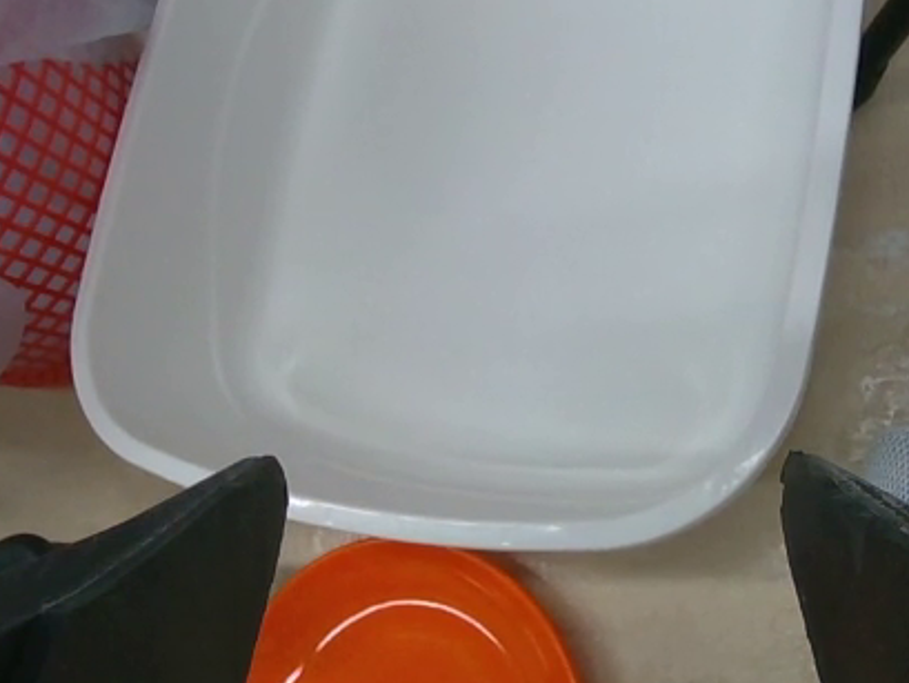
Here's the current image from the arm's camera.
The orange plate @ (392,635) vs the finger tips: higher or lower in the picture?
lower
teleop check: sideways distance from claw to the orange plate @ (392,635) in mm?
left: 53 millimeters
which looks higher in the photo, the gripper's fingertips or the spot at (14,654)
the gripper's fingertips
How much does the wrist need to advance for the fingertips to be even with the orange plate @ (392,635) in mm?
53 millimeters
